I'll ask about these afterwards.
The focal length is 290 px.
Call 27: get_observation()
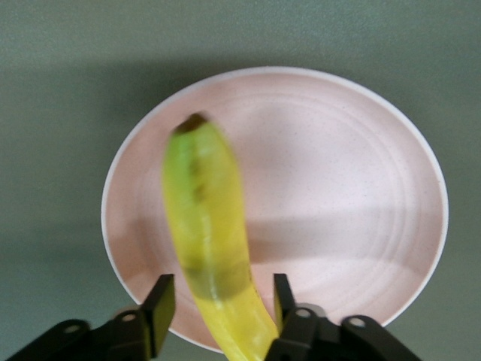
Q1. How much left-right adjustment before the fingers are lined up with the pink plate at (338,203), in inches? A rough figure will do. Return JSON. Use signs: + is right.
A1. {"right_in": 3}

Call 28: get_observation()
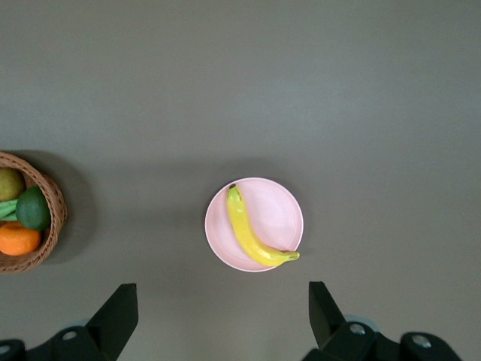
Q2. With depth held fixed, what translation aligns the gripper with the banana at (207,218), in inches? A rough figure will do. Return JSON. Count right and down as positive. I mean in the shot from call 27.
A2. {"right_in": 0, "down_in": -2}

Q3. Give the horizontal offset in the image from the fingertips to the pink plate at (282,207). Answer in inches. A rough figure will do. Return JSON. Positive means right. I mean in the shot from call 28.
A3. {"right_in": 4}

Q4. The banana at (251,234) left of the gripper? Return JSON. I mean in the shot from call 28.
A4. {"answer": false}

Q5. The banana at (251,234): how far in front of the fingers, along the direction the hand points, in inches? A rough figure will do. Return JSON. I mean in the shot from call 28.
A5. {"answer_in": 16}

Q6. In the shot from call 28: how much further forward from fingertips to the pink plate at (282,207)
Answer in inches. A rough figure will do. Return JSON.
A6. {"answer_in": 17}

